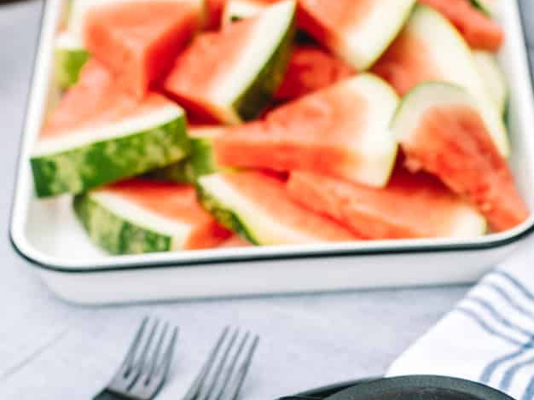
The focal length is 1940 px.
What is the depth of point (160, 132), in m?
1.176
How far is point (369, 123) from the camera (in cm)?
118.2
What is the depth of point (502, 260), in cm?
113.5
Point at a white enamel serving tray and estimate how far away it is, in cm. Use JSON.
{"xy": [310, 260], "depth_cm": 113.0}
